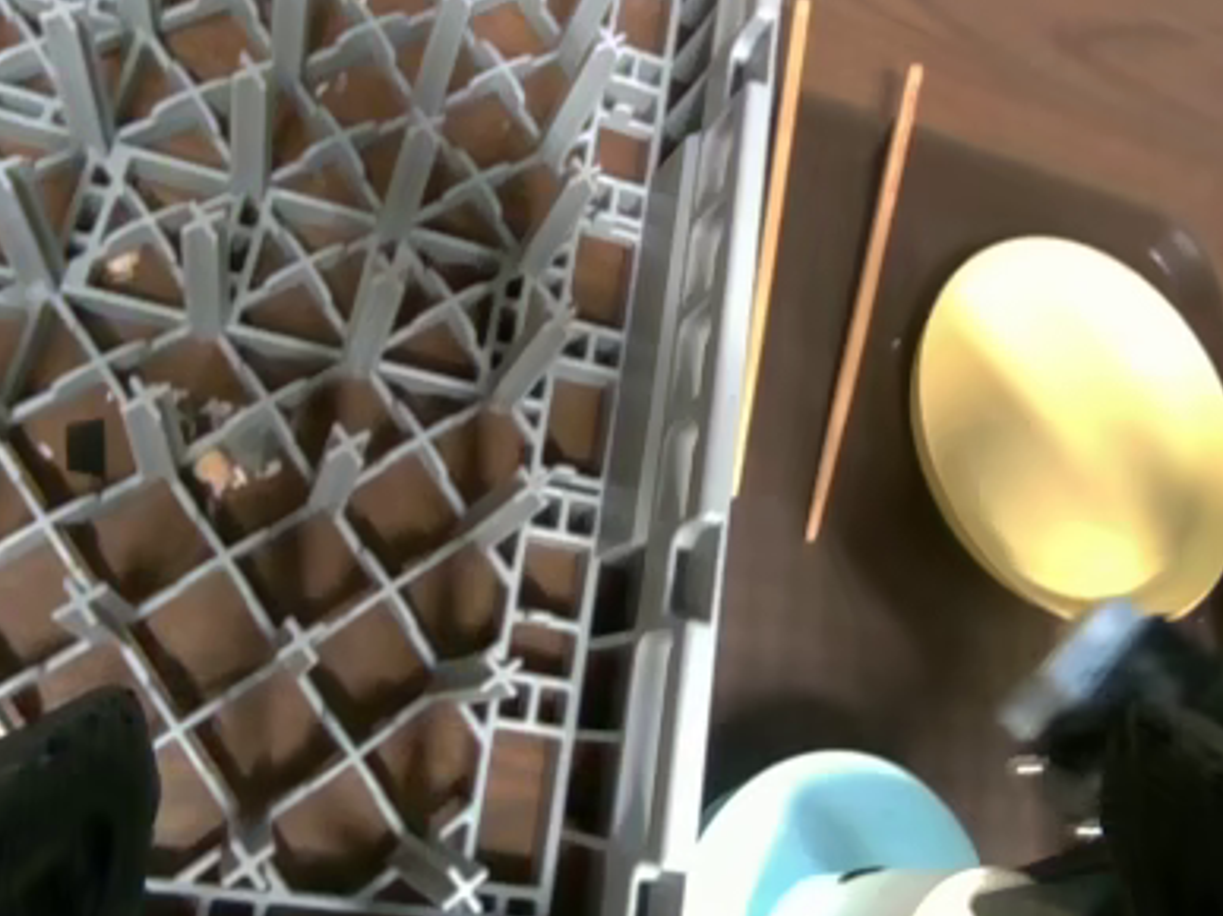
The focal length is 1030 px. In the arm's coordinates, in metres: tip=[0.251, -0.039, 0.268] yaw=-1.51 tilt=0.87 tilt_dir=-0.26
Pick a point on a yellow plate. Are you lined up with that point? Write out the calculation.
Yellow plate: pixel (1079, 450)
Where the gripper would land if lowered vertically: (327, 754)
Gap right in the picture ≈ 0.325 m
Gap up in the picture ≈ 0.140 m
Picture right, in the arm's axes = (cos(yaw), sin(yaw)) = (cos(-1.51), sin(-1.51)) = (0.061, -0.998)
Picture up, in the arm's axes = (-sin(yaw), cos(yaw)) = (0.998, 0.061)
Move = gap right × picture right + gap up × picture up = 0.325 × (0.061, -0.998) + 0.140 × (0.998, 0.061) = (0.160, -0.316) m
New position = tip + move = (0.251, -0.039) + (0.160, -0.316) = (0.411, -0.355) m
Length of the move = √(0.160² + (-0.316)²) = 0.354 m
Lined up (within 0.02 m)? 0.354 ≥ 0.02, so no
